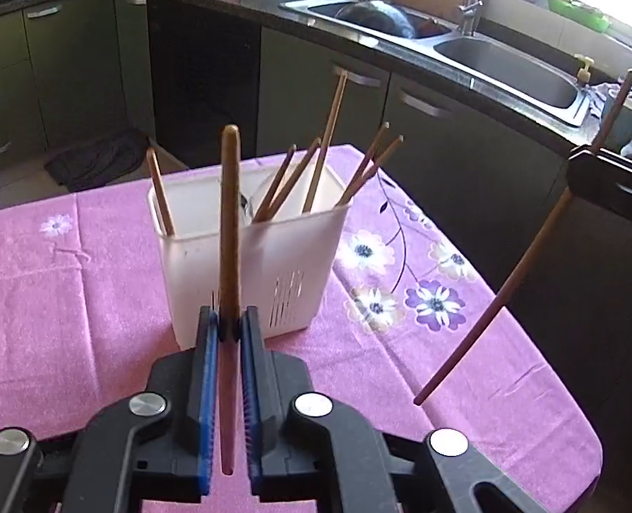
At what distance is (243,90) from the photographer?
1.200 metres

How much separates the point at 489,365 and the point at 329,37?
2.569 feet

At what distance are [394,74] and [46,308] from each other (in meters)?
0.781

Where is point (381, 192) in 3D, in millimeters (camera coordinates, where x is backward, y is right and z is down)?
(-605, 94, -87)

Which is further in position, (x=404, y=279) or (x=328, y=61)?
(x=328, y=61)

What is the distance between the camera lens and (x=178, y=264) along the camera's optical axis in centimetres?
28.5

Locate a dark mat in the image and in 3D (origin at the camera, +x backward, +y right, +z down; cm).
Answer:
(97, 162), at (-170.5, -95.5, -40.9)

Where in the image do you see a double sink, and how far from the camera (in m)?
[506, 70], 1.033 m

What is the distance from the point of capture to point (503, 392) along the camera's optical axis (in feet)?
1.317

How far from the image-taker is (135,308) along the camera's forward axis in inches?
16.07

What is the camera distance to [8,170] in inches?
62.76

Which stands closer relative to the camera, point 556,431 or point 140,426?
point 140,426

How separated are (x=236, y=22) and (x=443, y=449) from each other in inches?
48.24

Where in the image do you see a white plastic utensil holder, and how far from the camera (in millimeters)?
(252, 261), 313 millimeters

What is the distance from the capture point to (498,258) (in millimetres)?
894

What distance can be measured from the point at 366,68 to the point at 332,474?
3.090ft

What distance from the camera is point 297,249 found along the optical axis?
0.325 metres

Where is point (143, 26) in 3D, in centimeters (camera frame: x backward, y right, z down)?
(-137.2, -62.0, -86.7)

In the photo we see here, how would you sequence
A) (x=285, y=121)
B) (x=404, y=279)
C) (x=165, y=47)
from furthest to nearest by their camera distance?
1. (x=165, y=47)
2. (x=285, y=121)
3. (x=404, y=279)

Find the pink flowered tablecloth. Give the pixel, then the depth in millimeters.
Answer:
[75,317], 383 millimeters

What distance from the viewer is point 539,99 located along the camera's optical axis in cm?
100.6
